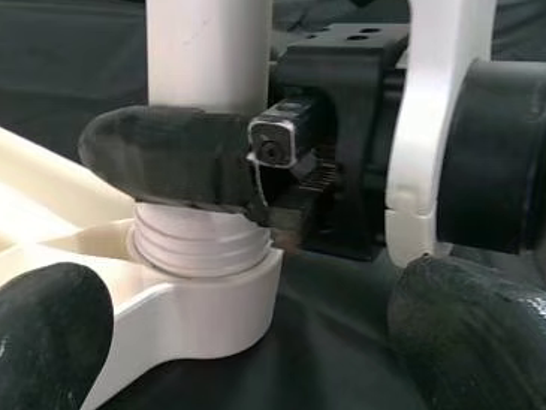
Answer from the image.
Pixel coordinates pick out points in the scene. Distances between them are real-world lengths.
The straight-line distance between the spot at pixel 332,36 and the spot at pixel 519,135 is 5.6 centimetres.
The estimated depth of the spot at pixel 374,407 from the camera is 19.4 centimetres.
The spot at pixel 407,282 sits 9.8 centimetres from the camera.
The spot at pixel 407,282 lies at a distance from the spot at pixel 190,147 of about 8.3 centimetres.
